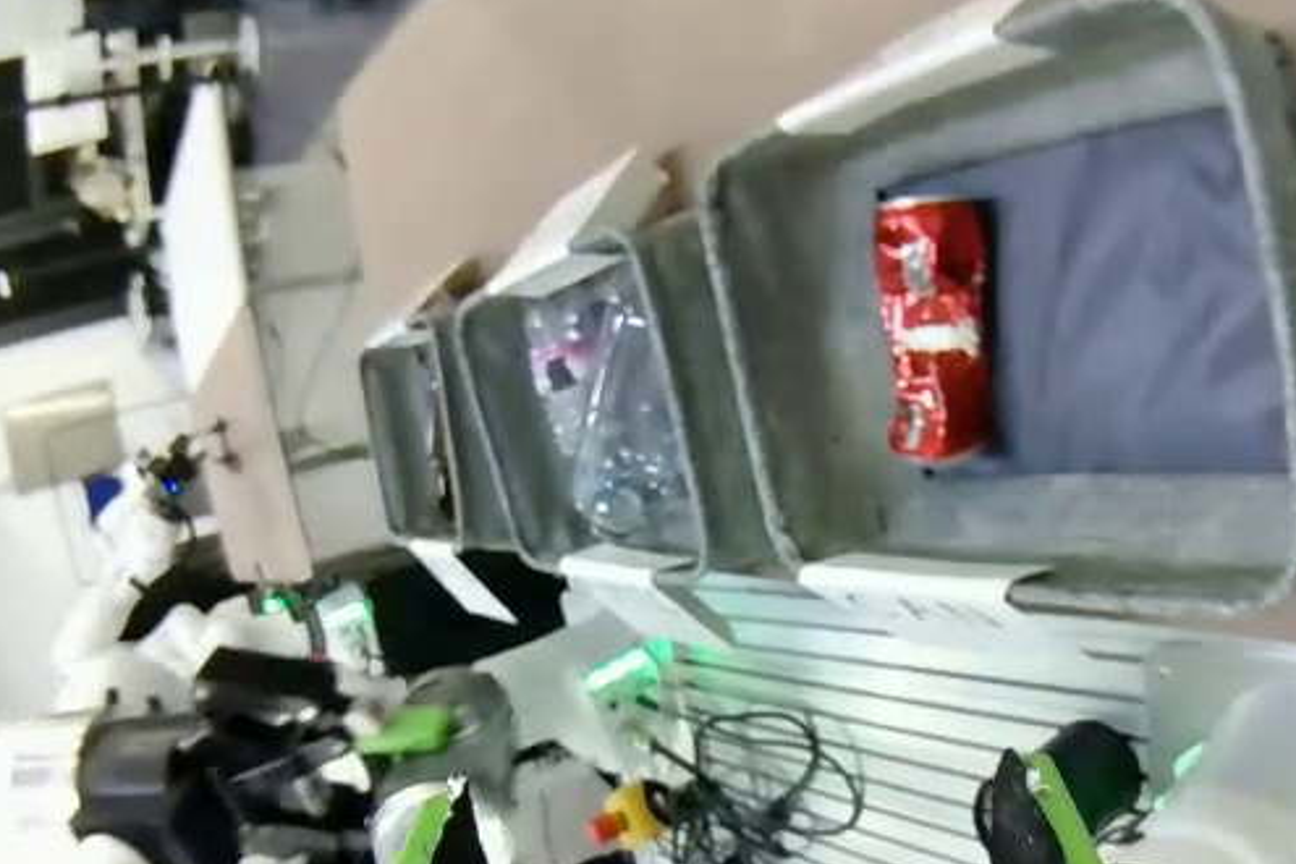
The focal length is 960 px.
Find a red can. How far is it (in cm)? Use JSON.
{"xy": [928, 242], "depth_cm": 42.6}
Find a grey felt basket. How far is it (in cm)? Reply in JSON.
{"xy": [1179, 472], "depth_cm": 39.8}
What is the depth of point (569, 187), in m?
0.733
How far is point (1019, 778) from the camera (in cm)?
13.1
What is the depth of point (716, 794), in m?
1.047
